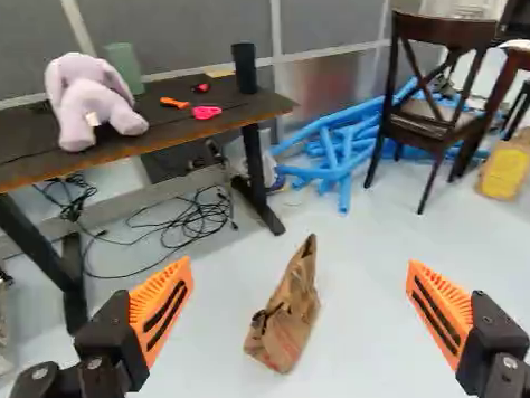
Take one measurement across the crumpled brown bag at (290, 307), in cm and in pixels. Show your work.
Physical span ≈ 39.6 cm
Edges: (263, 363), (316, 257)
Span in the image = √((316 - 263)² + (363 - 257)²) = 119 px
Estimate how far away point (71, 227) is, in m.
1.327
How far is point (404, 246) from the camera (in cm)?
131.3
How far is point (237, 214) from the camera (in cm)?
148.0
